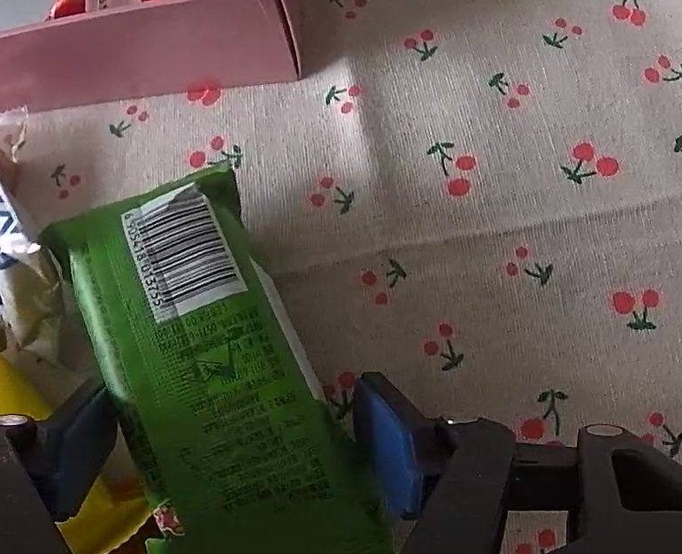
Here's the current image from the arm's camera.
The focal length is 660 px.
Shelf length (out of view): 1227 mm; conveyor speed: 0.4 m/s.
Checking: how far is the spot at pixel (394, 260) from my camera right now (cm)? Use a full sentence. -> Relative to the camera, the spot at pixel (394, 260) sits at a depth of 18.4 centimetres.
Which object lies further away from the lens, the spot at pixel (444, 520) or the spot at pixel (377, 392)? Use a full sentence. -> Checking the spot at pixel (444, 520) against the spot at pixel (377, 392), the farther from the camera turns out to be the spot at pixel (377, 392).
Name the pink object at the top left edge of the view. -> A pink box
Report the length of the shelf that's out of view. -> The shelf is 1227 mm long.
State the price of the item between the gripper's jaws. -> Can't tell from the photo.
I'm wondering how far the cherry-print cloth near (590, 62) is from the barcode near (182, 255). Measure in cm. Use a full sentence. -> The Euclidean distance from the barcode near (182, 255) to the cherry-print cloth near (590, 62) measures 14.3 centimetres.
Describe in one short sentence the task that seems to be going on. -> A gripper seems to be picking up or placing a green packet on a table.
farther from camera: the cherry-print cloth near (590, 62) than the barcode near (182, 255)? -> yes
